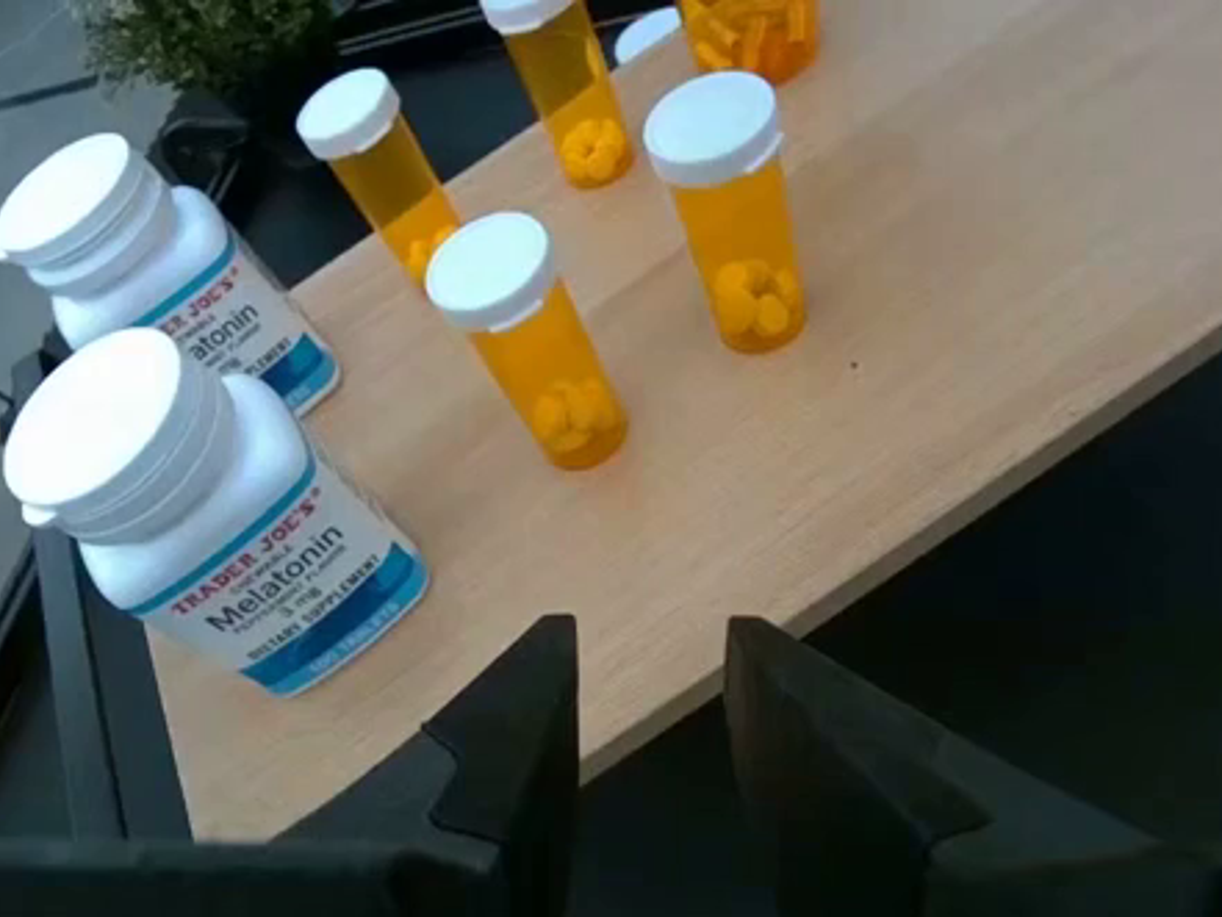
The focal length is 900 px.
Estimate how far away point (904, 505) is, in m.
0.19
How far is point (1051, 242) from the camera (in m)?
0.21
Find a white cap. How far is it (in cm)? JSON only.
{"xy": [710, 137], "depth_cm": 17.3}
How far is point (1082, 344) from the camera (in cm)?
19.1
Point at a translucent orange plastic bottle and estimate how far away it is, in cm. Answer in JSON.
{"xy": [494, 289], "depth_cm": 17.2}
